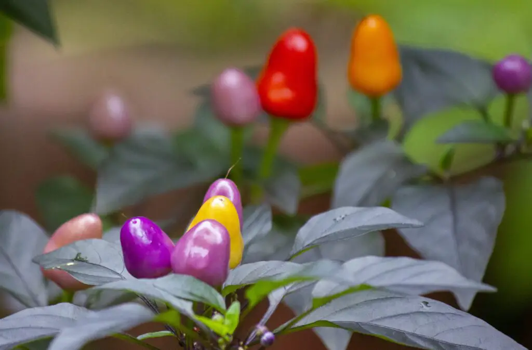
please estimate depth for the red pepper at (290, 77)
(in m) 0.255 m.
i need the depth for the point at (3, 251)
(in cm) 22.6 cm.
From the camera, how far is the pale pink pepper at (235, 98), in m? 0.259 m.
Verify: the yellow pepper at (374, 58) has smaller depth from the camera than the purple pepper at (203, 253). No.
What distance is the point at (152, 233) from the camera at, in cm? 18.7 cm.
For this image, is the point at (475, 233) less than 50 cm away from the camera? Yes.
